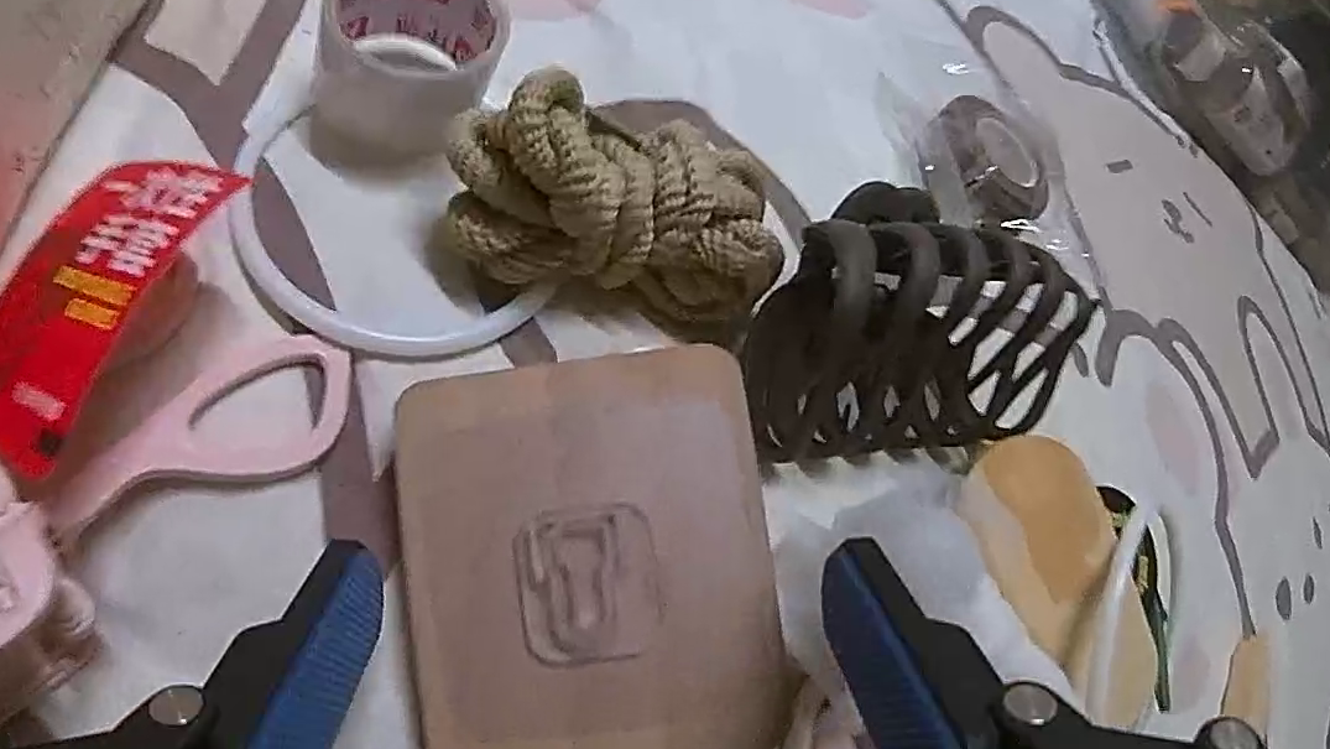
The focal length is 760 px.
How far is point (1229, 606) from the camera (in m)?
0.220
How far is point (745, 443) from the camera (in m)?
0.132
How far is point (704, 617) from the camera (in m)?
0.124
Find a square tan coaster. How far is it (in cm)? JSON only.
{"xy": [579, 509], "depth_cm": 12.7}
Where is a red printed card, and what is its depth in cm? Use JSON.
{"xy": [16, 385], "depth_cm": 10.4}
